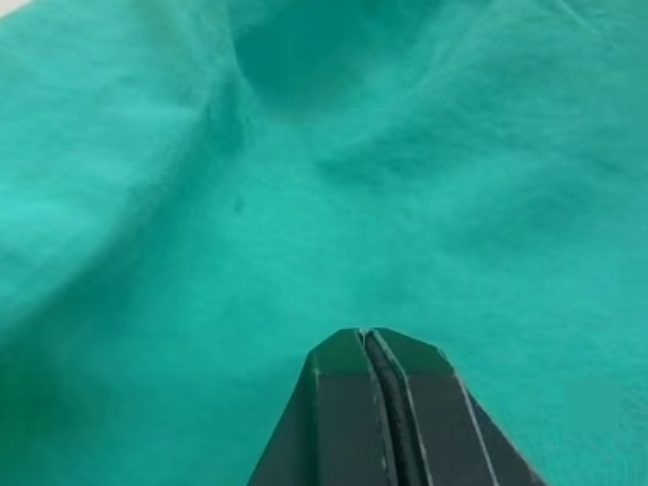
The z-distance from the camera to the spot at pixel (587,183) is 123 mm.
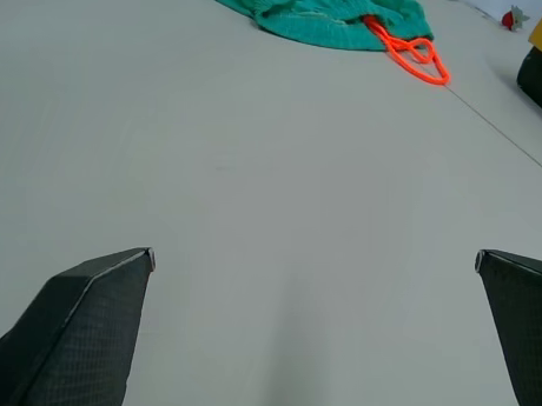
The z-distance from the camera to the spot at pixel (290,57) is 418 mm.
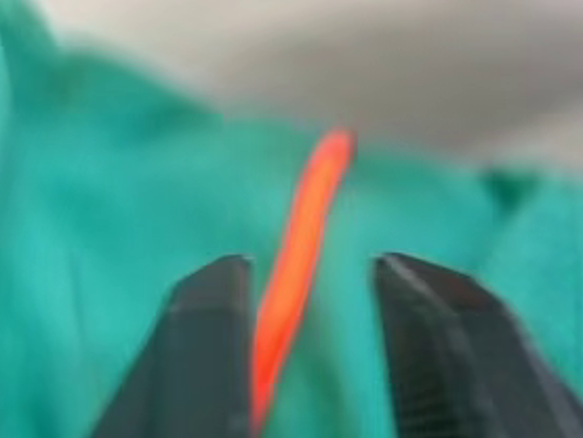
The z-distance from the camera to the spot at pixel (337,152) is 208 mm.
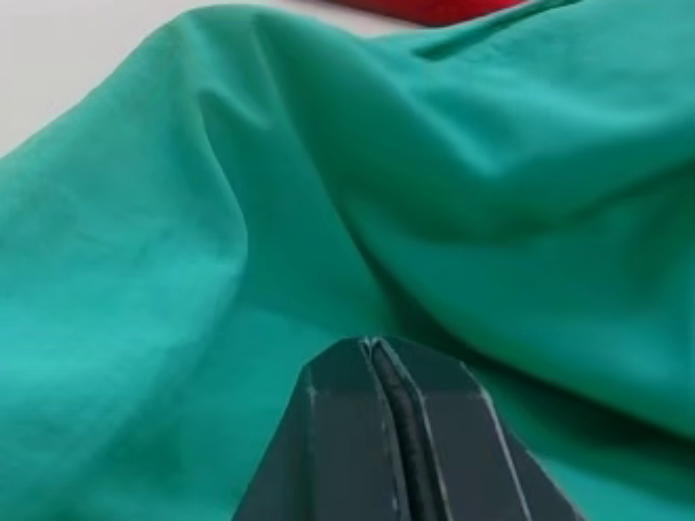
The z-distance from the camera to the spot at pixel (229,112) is 148 mm.
